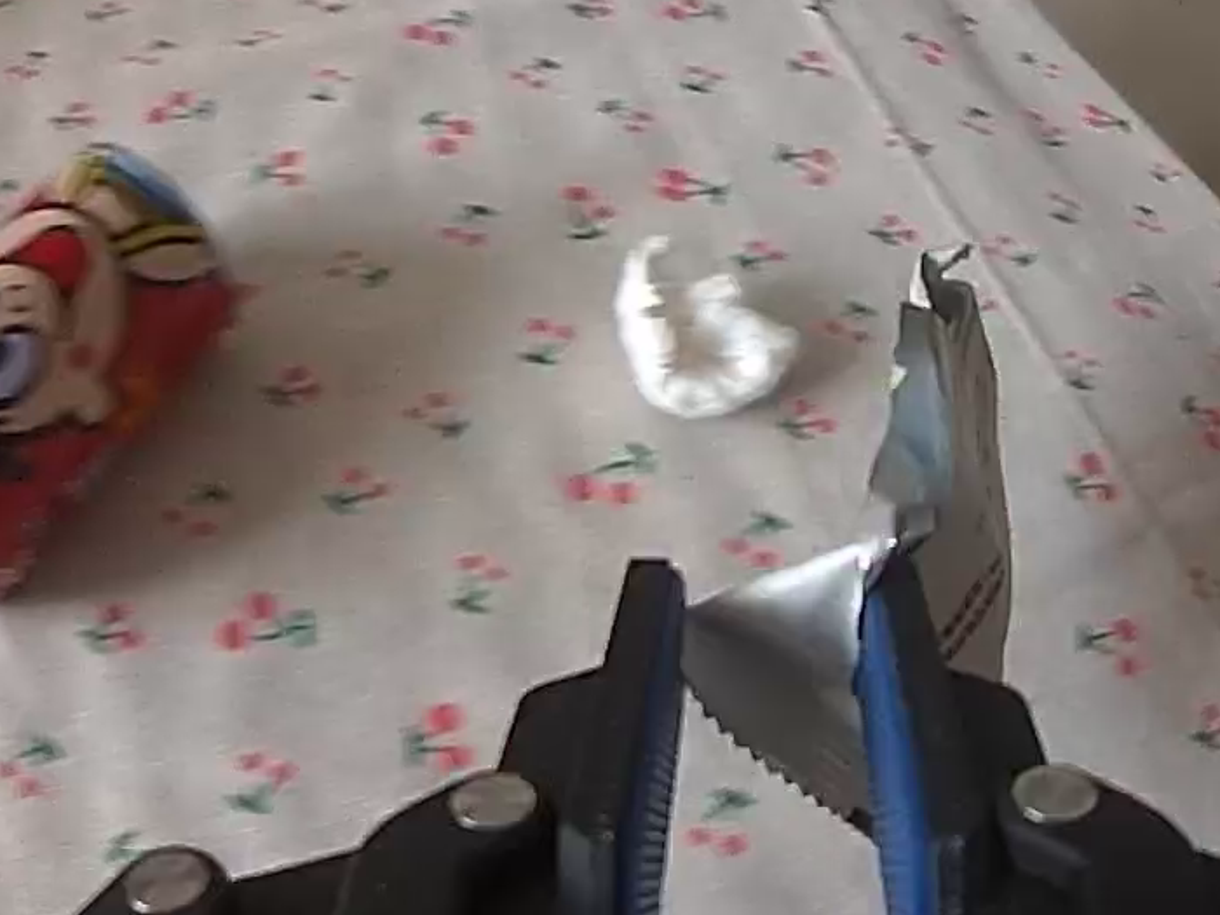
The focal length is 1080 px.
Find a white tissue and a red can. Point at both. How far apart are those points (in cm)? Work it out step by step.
White tissue: at (701, 352), depth ≈ 23.0 cm
Red can: at (81, 312), depth ≈ 16.8 cm
Difference in the image plane ≈ 11.2 cm
Depth difference = 23.0 − 16.8 = 6.2 cm
Total distance = √(difference in the image plane² + depth difference²) = √(11.2² + 6.2²) = 12.8 cm
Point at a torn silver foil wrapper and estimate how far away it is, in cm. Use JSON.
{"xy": [769, 643], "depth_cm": 12.2}
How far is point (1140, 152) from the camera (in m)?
0.346
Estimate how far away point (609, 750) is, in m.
0.080
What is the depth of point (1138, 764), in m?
0.204
